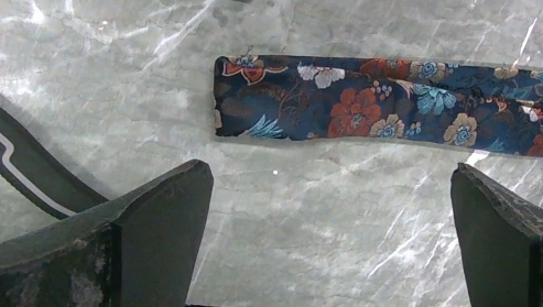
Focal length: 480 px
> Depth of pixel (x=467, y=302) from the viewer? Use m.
0.332 meters
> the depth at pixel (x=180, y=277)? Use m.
0.132 meters
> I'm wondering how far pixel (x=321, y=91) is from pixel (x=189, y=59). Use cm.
6.2 centimeters
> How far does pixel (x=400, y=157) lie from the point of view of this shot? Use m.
0.271 meters
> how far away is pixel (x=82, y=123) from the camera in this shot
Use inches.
8.5 inches
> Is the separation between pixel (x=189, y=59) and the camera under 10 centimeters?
no
